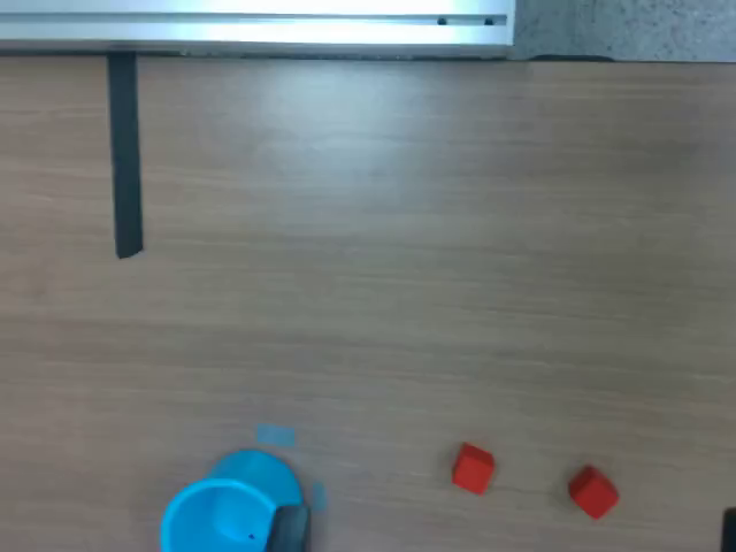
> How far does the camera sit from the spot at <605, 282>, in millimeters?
522 mm
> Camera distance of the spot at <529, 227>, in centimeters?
52 cm
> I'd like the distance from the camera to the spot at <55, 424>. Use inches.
24 in
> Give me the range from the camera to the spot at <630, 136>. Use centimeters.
50 cm
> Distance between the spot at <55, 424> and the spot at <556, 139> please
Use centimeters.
47 cm
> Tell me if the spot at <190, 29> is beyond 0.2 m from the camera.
Yep
